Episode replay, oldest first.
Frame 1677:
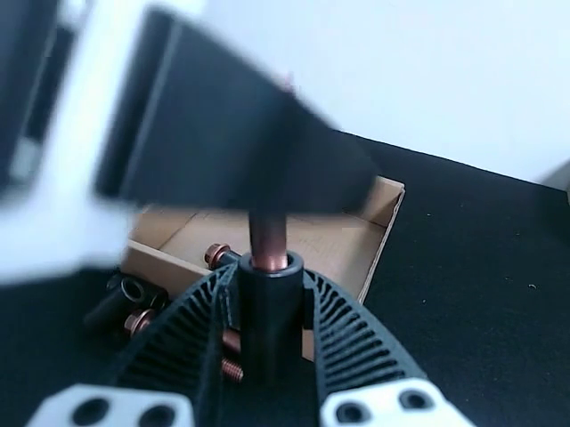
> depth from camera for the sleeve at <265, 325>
116 millimeters or so.
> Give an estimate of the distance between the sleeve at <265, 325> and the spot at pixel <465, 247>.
I'd say 255 millimeters.
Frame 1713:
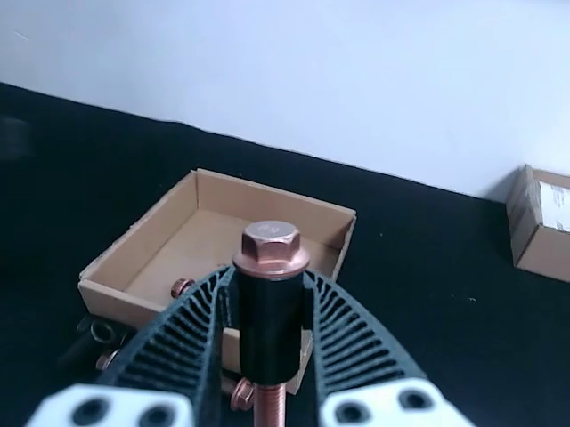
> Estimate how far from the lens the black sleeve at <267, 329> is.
I'd say 117 millimeters.
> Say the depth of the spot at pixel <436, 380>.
Around 273 millimeters.
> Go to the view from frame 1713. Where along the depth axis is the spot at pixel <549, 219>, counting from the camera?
370 millimeters or so.
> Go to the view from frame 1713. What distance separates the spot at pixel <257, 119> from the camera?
Maybe 501 millimeters.
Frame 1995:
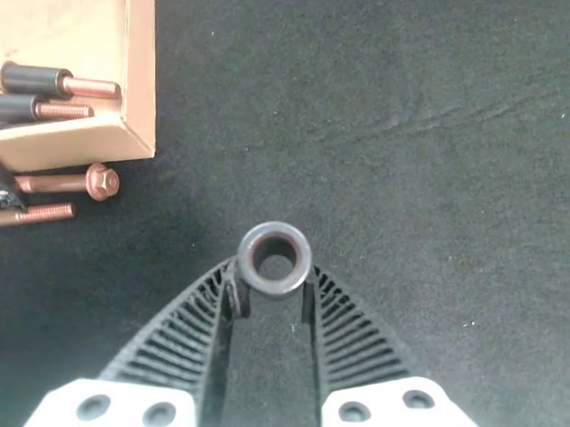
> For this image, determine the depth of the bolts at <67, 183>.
The bolts at <67, 183> sit about 222 millimeters away.
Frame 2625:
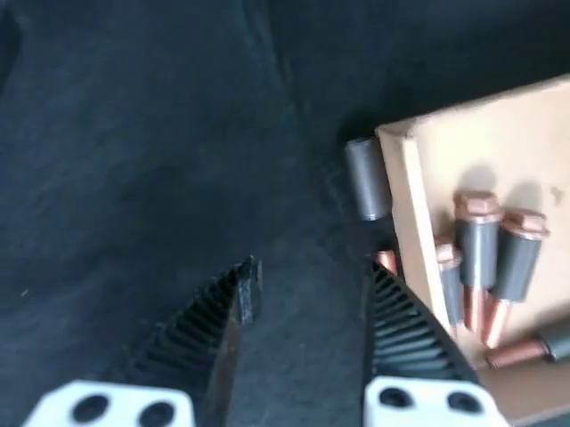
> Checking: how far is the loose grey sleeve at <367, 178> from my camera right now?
Somewhere near 183 millimeters.
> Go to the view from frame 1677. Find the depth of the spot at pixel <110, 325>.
I'd say 234 millimeters.
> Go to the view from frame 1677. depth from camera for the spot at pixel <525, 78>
Around 394 millimeters.
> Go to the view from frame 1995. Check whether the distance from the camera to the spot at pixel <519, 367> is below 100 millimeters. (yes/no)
no
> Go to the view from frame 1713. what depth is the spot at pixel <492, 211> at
It's 441 millimeters away.
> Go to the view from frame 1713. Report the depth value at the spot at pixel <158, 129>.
Maybe 518 millimeters.
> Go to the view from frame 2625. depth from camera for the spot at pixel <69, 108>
Close to 174 millimeters.
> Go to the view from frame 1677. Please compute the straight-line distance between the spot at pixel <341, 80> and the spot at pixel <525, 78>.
Straight line: 183 millimeters.
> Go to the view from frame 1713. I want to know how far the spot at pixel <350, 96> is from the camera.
It's about 459 millimeters away.
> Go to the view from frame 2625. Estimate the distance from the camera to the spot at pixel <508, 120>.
About 193 millimeters.
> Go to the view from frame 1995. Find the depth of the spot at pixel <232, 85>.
Roughly 245 millimeters from the viewpoint.
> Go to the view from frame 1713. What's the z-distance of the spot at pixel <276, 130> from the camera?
Its depth is about 500 millimeters.
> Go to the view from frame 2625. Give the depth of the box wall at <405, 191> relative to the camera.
167 millimeters from the camera.
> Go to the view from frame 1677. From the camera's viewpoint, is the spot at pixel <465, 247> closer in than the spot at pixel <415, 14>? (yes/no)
yes
